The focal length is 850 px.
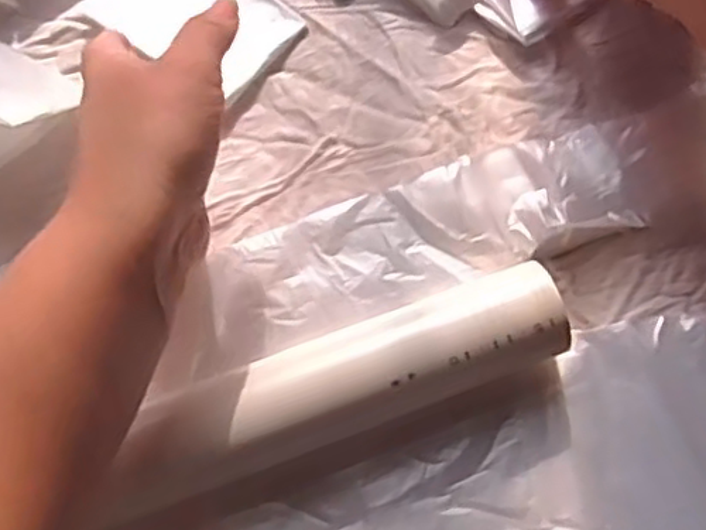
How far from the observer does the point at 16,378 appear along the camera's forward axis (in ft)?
0.801

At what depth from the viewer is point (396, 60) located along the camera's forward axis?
0.413 meters

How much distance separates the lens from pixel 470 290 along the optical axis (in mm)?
343

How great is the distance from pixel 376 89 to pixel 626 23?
0.429 feet

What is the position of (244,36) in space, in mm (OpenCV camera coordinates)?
(-52, -113, 411)

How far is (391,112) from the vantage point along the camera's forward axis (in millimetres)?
404

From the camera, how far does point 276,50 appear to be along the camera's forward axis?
1.344 ft

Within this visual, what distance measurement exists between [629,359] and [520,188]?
0.088 metres

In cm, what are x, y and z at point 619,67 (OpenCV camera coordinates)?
(13.3, -9.9, 41.2)

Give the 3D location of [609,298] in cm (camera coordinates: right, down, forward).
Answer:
(11.6, 1.4, 38.2)

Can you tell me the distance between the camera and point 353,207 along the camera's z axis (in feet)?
1.238

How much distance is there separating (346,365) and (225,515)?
3.03 inches

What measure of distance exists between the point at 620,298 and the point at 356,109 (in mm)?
150

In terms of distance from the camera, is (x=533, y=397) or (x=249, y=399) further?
(x=533, y=397)

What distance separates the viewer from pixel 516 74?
411mm

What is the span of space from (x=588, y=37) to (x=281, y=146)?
165 millimetres

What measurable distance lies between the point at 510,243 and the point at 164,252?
0.160 m

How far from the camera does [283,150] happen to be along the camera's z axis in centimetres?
39.8

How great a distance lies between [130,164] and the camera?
275 mm
